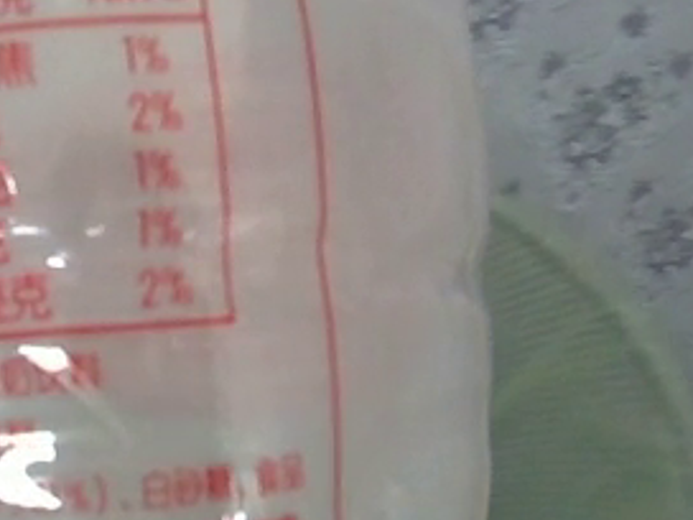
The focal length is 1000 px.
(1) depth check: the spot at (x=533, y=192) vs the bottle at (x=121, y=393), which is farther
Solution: The spot at (x=533, y=192).
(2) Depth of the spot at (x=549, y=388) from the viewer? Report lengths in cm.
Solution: 31.0 cm.
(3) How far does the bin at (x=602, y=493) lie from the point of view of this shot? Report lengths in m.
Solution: 0.283 m.
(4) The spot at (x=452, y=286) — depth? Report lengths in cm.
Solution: 7.6 cm.
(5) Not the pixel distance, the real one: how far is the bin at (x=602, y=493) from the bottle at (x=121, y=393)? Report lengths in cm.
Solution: 24.7 cm.
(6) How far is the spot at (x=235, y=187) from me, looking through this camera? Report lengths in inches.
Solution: 2.5 in.
